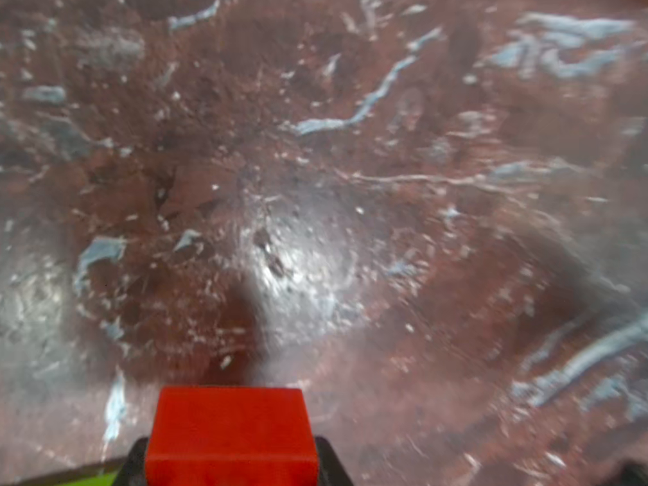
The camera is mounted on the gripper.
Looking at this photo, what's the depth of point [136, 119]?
8.2 centimetres
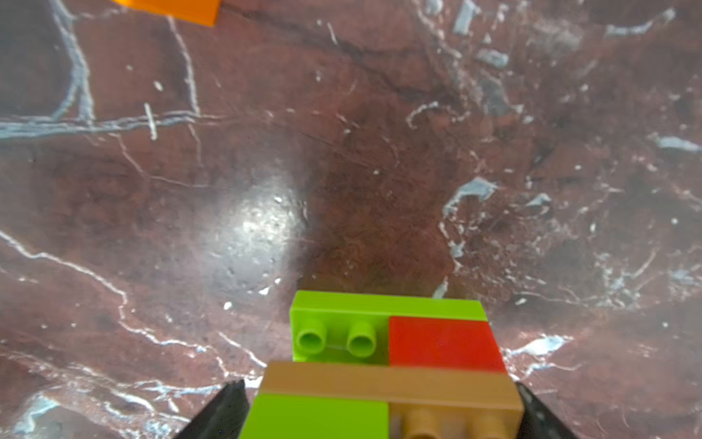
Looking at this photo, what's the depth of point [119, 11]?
8.6 centimetres
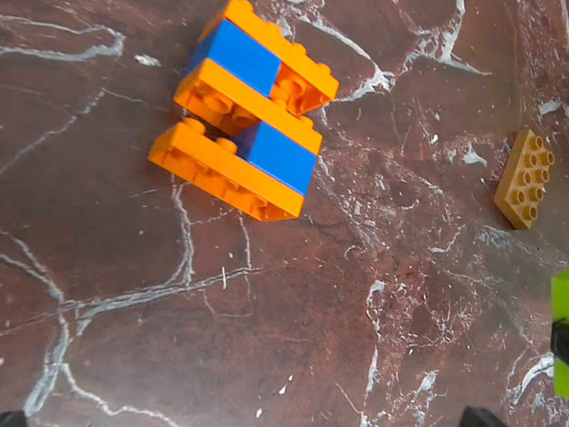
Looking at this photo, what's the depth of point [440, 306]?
28.9 centimetres
